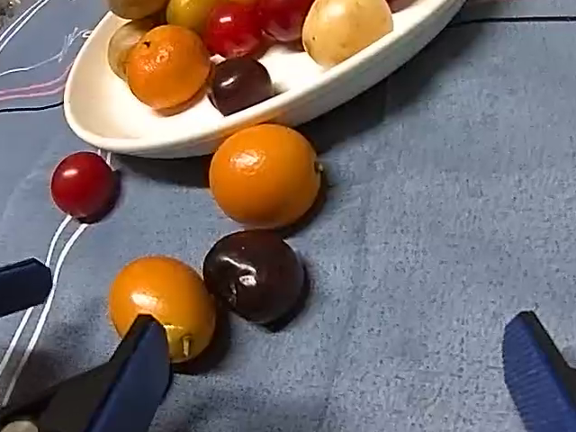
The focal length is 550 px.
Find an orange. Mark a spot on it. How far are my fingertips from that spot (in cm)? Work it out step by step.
Where the fingertips would meet: at (344, 332), depth ≈ 12.9 cm
Orange: at (264, 174), depth ≈ 18.3 cm
Forward = object depth − fingertip depth = 18.3 − 12.9 = 5.4 cm
Right of the fingertips ≈ -2.6 cm
Down from the fingertips ≈ -3.8 cm
Straight-line distance = √(forward² + right² + down²) = √(5.4² + (-2.6)² + (-3.8)²) = 7.1 cm
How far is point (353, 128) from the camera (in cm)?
22.0
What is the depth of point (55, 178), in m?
0.24
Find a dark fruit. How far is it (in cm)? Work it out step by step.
Location: (254, 272)
Edges: (219, 239), (293, 309)
Size in pixels = √((293 − 219)² + (309 − 239)²) = 102 px
True size ≈ 3.2 cm
Distance from the camera = focal length × true size ÷ size in pixels = 550 × 3.2 ÷ 102 = 17.3 cm
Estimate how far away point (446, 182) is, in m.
0.18
